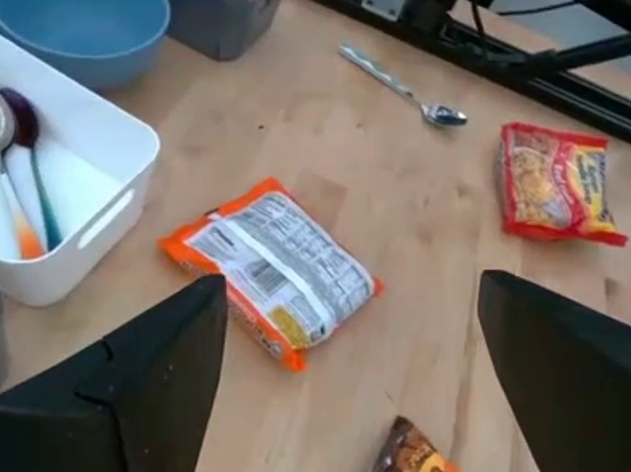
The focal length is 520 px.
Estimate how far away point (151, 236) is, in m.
0.421
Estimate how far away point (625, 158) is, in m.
0.663
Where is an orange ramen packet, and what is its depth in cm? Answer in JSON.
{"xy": [299, 283], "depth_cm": 38.6}
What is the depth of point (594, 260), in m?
0.538
